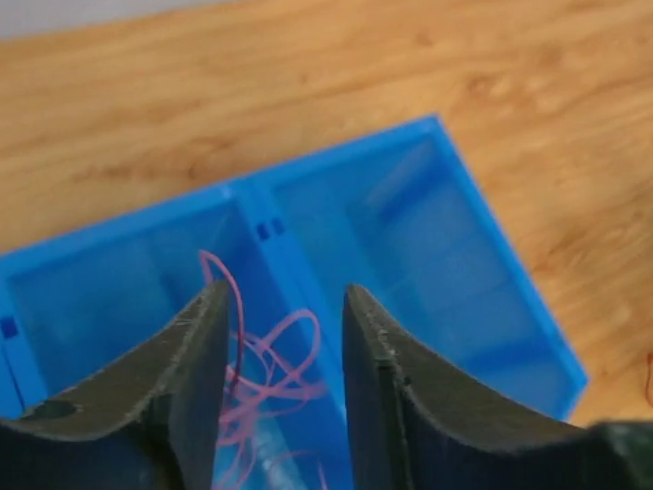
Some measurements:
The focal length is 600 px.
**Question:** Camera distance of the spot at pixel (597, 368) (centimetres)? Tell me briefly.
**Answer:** Looks like 53.4 cm.

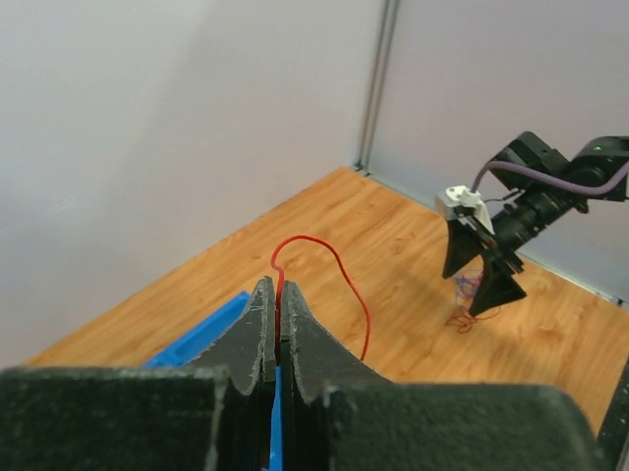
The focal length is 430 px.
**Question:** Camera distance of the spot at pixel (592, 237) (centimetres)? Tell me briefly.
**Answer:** Looks like 90.1 cm.

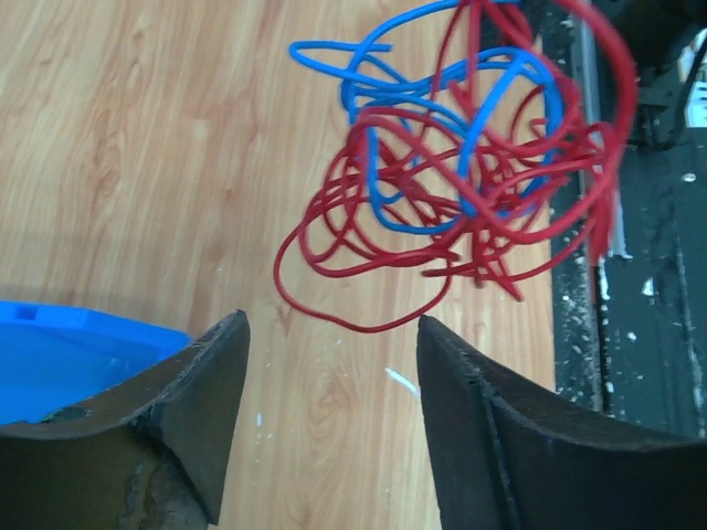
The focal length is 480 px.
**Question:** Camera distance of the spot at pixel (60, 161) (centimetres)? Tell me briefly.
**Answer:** Looks like 38.1 cm.

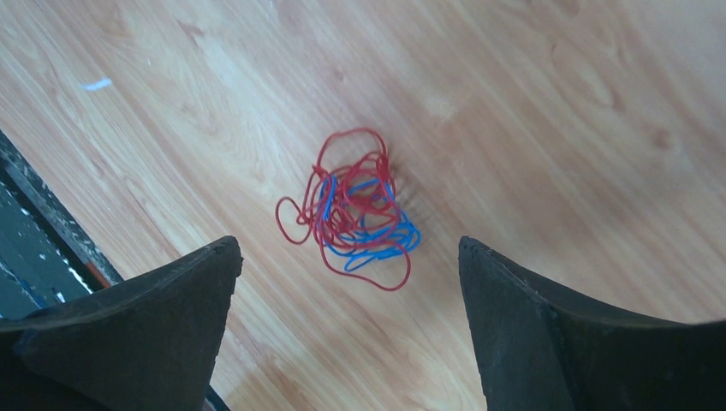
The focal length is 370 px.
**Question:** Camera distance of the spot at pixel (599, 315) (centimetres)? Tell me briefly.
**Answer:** Looks like 7.0 cm.

